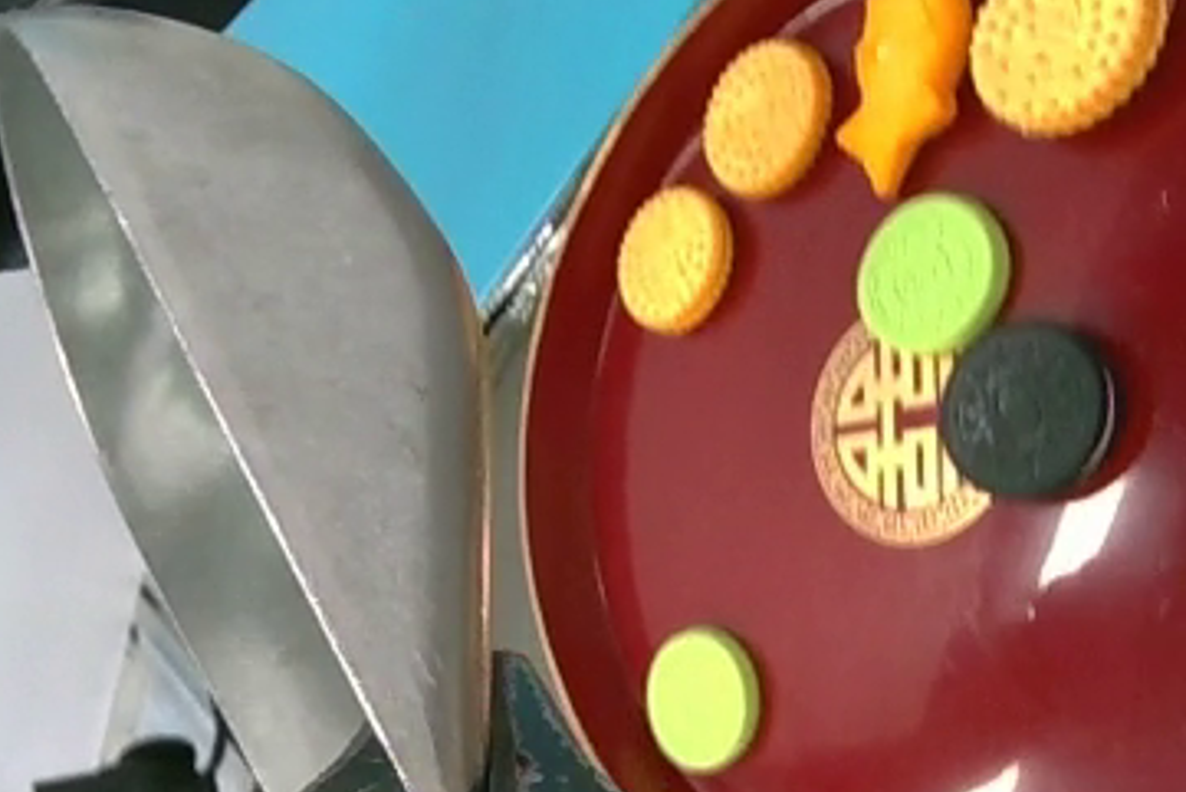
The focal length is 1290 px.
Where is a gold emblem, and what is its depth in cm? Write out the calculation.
Location: (891, 484)
Endpoints: (859, 322), (917, 545)
Span in the image = sqrt((917 - 859)^2 + (545 - 322)^2) = 230 px
True span ≈ 6.9 cm
Depth = focal length * true span / span in the image = 1290 * 6.9 / 230 = 38.7 cm
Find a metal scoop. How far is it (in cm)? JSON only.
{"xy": [264, 326], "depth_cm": 11.5}
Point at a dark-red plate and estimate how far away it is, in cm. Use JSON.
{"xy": [1016, 741], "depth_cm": 32.9}
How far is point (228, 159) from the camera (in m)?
0.12
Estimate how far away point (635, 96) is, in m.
0.43
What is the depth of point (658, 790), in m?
0.42
